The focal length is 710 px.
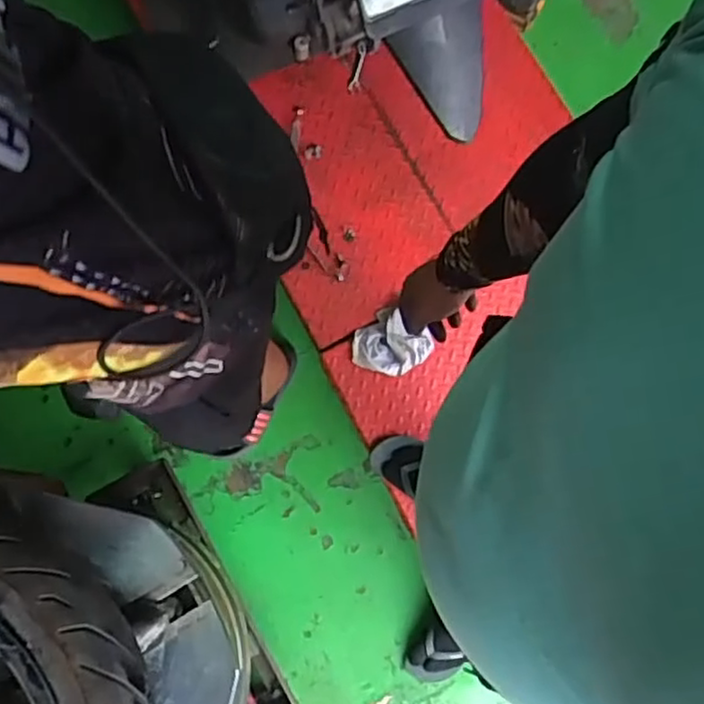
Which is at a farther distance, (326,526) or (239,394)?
(326,526)

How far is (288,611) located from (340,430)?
390 millimetres

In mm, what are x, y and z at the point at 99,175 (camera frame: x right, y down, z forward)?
(-151, -105, 425)

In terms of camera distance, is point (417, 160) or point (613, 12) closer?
point (417, 160)

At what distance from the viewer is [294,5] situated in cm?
118.7

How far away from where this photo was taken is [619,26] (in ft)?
5.616

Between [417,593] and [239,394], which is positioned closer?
[239,394]

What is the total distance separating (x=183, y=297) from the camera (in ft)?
1.783

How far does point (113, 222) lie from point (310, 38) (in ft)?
3.065

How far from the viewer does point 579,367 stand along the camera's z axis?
28.2 centimetres

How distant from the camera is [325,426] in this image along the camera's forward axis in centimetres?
152.1

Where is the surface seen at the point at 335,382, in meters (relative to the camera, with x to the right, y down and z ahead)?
(-0.033, 0.062, 1.416)

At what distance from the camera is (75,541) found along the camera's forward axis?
691 millimetres

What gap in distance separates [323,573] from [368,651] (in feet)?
0.587

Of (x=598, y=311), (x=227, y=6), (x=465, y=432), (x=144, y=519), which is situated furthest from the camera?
(x=227, y=6)

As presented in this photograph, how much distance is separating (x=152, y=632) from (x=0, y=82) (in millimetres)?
505

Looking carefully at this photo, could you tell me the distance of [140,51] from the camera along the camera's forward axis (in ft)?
2.080

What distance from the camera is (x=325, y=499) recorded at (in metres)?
1.479

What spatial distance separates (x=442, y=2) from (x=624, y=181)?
813 mm

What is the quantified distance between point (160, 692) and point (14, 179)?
1.649ft

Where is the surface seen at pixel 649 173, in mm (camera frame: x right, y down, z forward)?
(115, -69, 278)

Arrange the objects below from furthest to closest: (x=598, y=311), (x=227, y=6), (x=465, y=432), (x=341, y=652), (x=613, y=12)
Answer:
(x=613, y=12)
(x=341, y=652)
(x=227, y=6)
(x=465, y=432)
(x=598, y=311)

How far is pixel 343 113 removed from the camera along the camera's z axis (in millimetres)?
1504
